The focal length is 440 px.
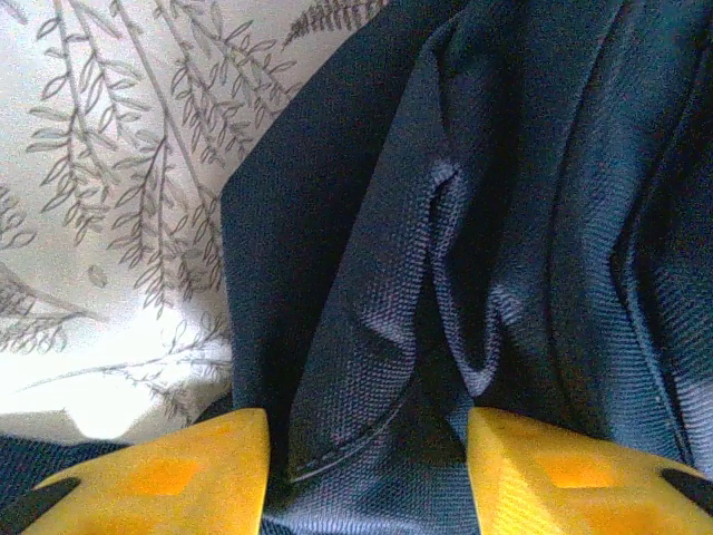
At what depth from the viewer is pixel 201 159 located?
0.386 feet

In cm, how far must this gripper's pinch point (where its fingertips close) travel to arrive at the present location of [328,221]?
4.6

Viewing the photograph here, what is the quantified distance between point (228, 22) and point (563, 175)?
94 millimetres

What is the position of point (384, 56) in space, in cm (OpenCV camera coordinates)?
(0.6, -5.2, 10.7)

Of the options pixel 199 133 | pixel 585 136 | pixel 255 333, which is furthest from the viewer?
pixel 199 133

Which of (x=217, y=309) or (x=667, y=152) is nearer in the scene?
(x=667, y=152)

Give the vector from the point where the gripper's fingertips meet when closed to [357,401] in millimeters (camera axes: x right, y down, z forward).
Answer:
(-2, -10, -14)

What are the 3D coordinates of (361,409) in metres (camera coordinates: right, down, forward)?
(0.000, 0.026, 0.080)

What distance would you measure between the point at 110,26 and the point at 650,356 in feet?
0.43

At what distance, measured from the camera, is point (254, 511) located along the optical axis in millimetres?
83

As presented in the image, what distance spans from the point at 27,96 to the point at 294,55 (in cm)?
6.9

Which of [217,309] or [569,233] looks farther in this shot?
[217,309]

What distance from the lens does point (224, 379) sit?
0.14m

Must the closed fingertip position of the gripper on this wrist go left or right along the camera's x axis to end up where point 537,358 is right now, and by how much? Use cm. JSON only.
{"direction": "right", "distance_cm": 3.0}

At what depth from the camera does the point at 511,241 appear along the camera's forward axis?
0.08m

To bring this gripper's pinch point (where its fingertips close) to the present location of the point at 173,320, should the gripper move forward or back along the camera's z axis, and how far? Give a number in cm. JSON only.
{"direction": "forward", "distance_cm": 2.9}

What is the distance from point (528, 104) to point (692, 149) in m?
0.03

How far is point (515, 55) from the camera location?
0.09 m

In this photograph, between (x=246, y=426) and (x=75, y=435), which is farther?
(x=75, y=435)

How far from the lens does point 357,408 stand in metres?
0.08

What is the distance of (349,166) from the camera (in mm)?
102

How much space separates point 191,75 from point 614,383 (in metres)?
0.12

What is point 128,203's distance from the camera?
0.11 metres

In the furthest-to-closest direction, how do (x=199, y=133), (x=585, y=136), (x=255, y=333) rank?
(x=199, y=133) > (x=255, y=333) > (x=585, y=136)

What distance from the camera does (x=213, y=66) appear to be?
0.11m

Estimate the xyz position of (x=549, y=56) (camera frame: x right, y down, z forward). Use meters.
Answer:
(0.035, -0.039, 0.080)

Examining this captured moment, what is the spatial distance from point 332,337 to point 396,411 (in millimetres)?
19
